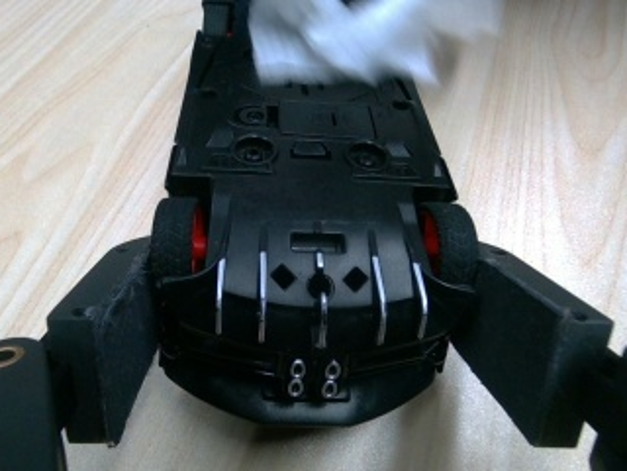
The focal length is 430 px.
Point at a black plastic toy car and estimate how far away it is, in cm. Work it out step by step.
Pixel: (314, 234)
Endpoints: (163, 201), (472, 273)
Apparent size = sqrt((472 - 163)^2 + (273 - 201)^2) = 317 px
Physical size ≈ 6.0 cm
Depth = focal length * physical size / apparent size = 430 * 6.0 / 317 = 8.1 cm
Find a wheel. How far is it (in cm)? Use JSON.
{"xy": [447, 224], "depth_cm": 8.2}
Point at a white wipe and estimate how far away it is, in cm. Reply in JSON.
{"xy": [326, 42], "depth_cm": 10.7}
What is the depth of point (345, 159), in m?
0.090
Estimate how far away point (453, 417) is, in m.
0.104
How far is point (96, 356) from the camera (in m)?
0.062
